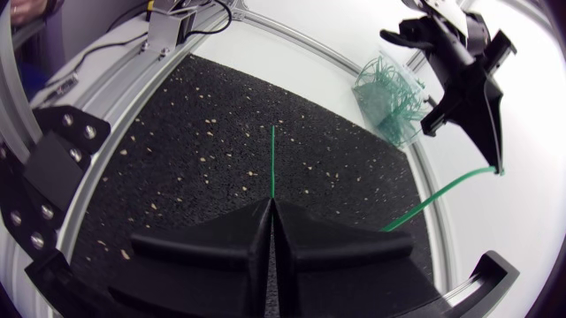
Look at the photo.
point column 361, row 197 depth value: 0.295 m
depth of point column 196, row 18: 0.371 m
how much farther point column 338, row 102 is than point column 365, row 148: 0.093 m
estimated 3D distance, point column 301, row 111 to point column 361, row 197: 0.180 m
